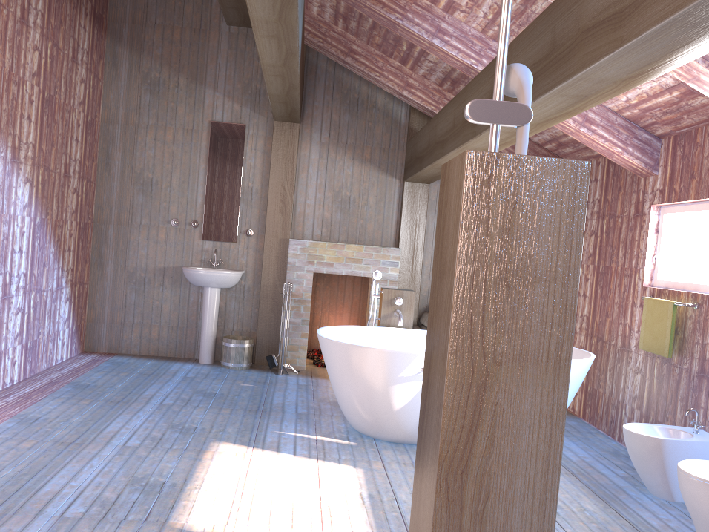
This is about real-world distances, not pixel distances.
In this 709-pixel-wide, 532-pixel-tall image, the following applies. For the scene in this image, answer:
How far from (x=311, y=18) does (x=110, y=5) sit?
211cm

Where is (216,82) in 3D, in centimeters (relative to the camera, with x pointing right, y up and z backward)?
(-138, 184, -662)

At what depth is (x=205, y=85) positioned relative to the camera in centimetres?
661

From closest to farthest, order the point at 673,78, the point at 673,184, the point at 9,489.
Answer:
the point at 9,489, the point at 673,78, the point at 673,184

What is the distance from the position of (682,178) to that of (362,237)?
10.6 ft

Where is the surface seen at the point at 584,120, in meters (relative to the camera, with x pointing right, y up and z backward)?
(1.61, 1.01, -4.61)

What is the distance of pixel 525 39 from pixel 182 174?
431cm

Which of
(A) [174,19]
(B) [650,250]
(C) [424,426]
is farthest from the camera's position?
(A) [174,19]

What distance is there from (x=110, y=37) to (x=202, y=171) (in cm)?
158

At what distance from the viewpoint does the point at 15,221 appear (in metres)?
4.87

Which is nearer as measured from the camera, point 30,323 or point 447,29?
point 447,29

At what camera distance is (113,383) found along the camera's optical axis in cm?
533

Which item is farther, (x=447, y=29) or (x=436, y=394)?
(x=447, y=29)

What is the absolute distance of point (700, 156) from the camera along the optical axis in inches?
164

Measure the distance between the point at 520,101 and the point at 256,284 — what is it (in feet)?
17.5

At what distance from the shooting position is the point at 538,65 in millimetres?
2936

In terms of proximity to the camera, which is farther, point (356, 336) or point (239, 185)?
point (239, 185)

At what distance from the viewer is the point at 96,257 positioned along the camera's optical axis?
259 inches

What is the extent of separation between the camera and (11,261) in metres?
4.85

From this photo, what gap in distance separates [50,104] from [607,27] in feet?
14.9

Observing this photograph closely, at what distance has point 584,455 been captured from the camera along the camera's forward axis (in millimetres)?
4446

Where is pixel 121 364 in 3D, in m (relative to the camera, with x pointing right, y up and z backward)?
(-2.17, -0.92, -6.08)

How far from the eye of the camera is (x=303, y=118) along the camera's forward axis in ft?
22.0
